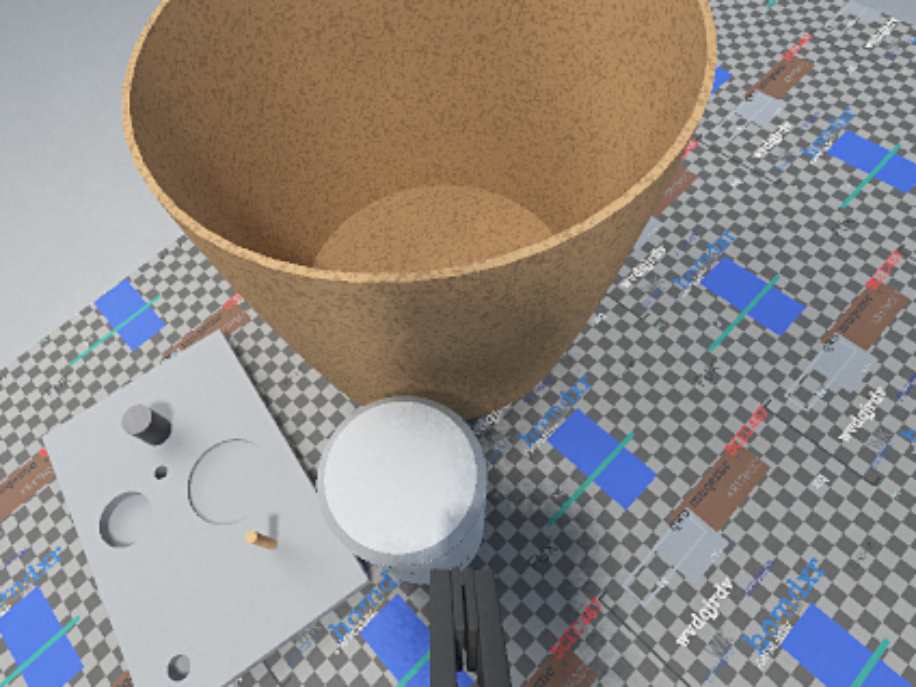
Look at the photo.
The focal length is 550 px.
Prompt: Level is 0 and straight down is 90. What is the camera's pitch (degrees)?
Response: 63

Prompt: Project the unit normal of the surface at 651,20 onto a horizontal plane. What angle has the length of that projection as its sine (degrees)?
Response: 88

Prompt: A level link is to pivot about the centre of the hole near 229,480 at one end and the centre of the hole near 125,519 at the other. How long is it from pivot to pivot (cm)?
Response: 6

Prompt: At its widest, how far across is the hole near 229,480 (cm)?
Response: 5

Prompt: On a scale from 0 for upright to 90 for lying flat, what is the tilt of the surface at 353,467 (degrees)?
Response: 90

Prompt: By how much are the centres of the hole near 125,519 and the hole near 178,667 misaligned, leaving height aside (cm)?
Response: 9

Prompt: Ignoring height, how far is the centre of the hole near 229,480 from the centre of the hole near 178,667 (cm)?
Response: 10

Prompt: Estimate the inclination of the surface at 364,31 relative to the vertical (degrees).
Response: 4

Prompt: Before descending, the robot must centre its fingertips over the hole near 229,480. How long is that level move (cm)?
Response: 15

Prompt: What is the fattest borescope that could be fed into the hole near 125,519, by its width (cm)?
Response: 3

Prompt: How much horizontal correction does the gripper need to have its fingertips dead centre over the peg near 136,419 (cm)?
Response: 21

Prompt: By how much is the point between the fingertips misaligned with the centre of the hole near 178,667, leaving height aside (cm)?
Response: 16

